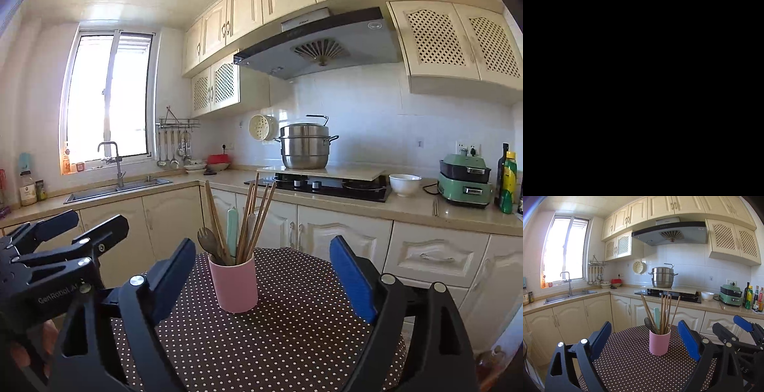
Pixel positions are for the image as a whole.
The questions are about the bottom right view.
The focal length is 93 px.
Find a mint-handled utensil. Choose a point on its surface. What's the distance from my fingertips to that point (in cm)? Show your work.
Where the fingertips would meet: pixel (644, 321), depth ~ 13.1 cm
Mint-handled utensil: pixel (656, 316), depth ~ 37.2 cm
Forward = object depth - fingertip depth = 37.2 - 13.1 = 24.1 cm
Right of the fingertips ~ 5.1 cm
Down from the fingertips ~ 4.6 cm
Distance = sqrt(forward**2 + right**2 + down**2) = sqrt(24.1**2 + 5.1**2 + 4.6**2) = 25.1 cm
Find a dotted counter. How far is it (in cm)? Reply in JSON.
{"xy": [628, 366], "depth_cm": 26.0}
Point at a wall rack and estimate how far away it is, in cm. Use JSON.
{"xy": [598, 264], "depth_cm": 158.5}
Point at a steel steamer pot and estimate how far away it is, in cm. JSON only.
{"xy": [662, 277], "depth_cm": 104.5}
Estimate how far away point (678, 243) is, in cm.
115.5
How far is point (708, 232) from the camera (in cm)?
65.9
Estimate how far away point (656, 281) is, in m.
1.090
